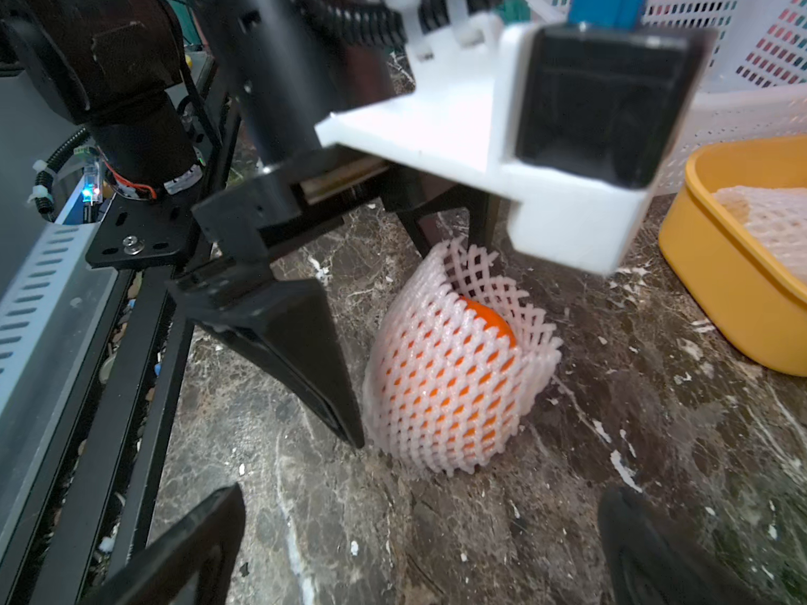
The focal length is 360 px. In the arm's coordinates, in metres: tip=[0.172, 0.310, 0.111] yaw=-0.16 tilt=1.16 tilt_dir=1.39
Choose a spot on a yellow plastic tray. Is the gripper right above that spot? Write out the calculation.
Yellow plastic tray: pixel (803, 336)
Spot straight below the gripper: (409, 557)
Offset right in the picture ~ 0.217 m
Offset up in the picture ~ 0.095 m
Picture right, in the arm's axes = (cos(yaw), sin(yaw)) = (cos(-0.16), sin(-0.16)) = (0.987, -0.159)
Picture up, in the arm's axes = (-sin(yaw), cos(yaw)) = (0.159, 0.987)
Move = offset right * picture right + offset up * picture up = 0.217 * (0.987, -0.159) + 0.095 * (0.159, 0.987) = (0.229, 0.059) m
Target = tip + move = (0.172, 0.310) + (0.229, 0.059) = (0.401, 0.369) m
Distance to move = sqrt(0.229**2 + 0.059**2) = 0.236 m
Lined up (within 0.02 m)? 0.236 >= 0.02, so no
